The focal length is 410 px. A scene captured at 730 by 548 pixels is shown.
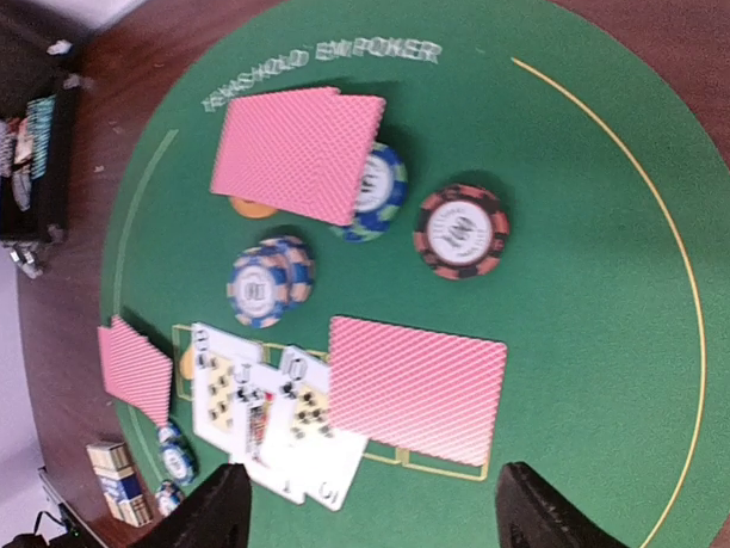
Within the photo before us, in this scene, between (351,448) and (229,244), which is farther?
(229,244)

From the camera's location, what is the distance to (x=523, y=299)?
0.544ft

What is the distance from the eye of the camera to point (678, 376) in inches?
5.26

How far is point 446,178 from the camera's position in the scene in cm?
17.8

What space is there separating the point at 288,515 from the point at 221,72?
30.4cm

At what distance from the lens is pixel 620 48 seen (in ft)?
0.445

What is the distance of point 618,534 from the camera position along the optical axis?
14.3 cm

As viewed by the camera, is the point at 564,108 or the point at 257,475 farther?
the point at 257,475

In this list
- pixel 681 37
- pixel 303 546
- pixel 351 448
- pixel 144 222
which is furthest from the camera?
pixel 144 222

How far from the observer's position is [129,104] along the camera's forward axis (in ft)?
1.001

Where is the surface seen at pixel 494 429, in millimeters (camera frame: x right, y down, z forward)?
(60, 72, 173)

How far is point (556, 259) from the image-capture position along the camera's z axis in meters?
0.158

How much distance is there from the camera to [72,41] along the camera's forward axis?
380mm

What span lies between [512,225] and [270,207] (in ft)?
0.427

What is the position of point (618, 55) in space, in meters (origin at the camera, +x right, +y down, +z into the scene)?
(0.112, -0.097, 0.137)

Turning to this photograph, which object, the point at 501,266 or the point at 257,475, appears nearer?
the point at 501,266

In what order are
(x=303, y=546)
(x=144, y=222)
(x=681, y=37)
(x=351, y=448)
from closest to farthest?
(x=681, y=37) < (x=351, y=448) < (x=303, y=546) < (x=144, y=222)

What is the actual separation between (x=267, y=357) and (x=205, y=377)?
0.212ft

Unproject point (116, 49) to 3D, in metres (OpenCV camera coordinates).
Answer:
(-0.263, -0.236, 0.326)

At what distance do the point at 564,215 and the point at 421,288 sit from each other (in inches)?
2.87

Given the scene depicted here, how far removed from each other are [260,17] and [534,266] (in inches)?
9.02

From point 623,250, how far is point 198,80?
285 mm

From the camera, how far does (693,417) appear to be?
0.425 ft
